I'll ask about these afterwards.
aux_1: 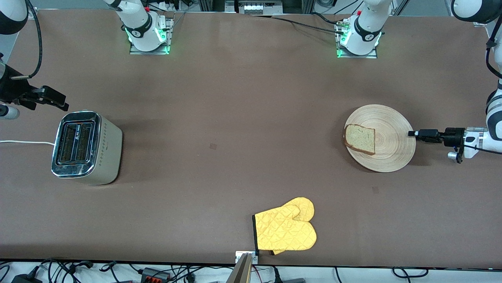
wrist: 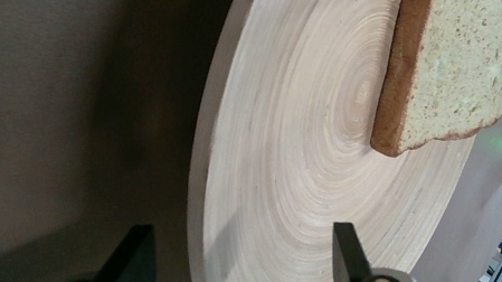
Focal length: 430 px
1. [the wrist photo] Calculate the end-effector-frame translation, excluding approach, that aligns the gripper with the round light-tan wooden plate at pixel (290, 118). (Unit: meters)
right by 0.019 meters, up by 0.041 meters
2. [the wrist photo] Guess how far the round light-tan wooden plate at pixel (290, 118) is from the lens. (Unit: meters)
0.197 meters
